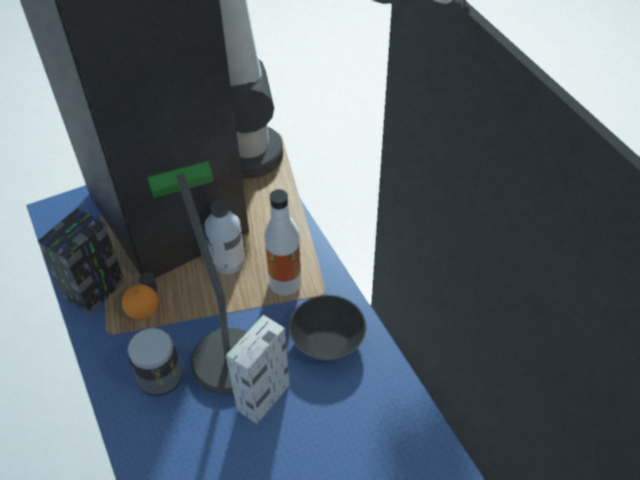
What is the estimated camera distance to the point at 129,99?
1.097m

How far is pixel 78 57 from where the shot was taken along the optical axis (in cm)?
100.6

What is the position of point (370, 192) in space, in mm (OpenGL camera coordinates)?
(190, 179, -2830)

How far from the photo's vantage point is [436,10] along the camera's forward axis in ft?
4.735

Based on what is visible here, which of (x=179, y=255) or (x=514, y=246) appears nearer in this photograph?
(x=179, y=255)

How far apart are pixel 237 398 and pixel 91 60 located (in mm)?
548

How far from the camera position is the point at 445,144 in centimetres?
159.9

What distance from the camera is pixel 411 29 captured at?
5.114ft

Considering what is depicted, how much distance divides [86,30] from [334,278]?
2.059ft

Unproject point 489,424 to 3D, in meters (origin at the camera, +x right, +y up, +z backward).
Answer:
(0.430, -0.468, -1.909)

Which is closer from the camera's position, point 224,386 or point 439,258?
point 224,386

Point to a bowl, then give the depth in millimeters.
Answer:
(327, 327), 1317 millimeters

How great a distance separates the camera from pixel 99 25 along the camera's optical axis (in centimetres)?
99.3

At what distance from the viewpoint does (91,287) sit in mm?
1312

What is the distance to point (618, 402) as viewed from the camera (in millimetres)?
1347

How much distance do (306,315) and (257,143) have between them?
403 millimetres

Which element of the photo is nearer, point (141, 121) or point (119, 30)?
point (119, 30)

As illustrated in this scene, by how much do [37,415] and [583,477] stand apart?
155.7 centimetres

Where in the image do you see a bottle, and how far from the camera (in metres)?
[282, 247], 1.261 metres
